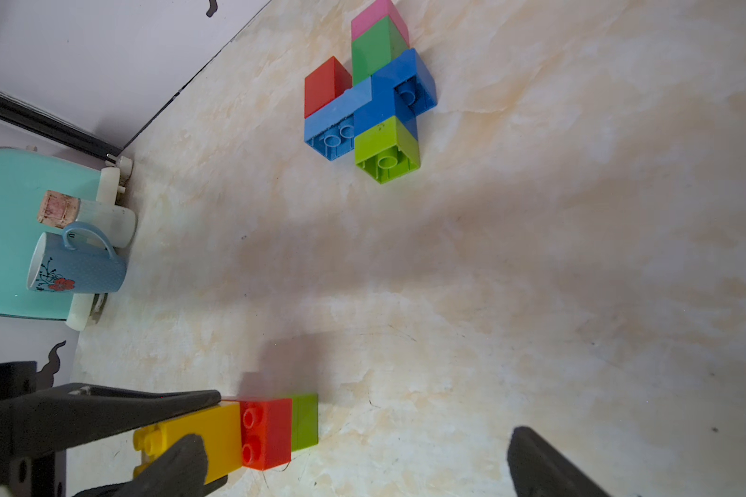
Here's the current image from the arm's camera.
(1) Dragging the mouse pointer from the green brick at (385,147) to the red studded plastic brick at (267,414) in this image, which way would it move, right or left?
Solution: left
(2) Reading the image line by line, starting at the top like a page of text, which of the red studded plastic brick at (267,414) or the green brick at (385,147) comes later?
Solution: the red studded plastic brick
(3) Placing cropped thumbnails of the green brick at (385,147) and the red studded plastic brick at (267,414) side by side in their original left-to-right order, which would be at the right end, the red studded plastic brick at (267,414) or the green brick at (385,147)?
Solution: the green brick
